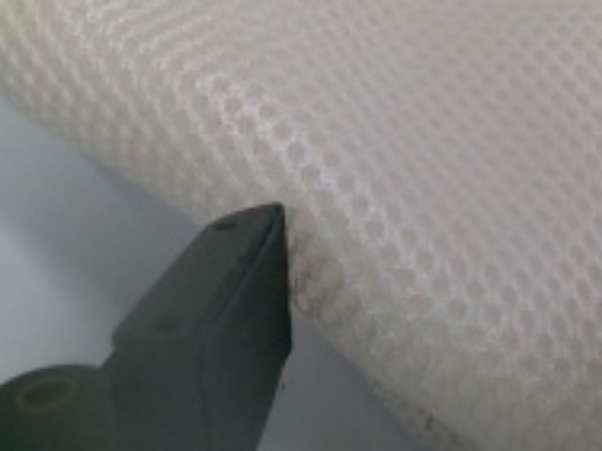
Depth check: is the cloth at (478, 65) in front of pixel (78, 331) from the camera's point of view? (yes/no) Yes.
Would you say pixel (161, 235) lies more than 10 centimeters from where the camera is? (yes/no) Yes.
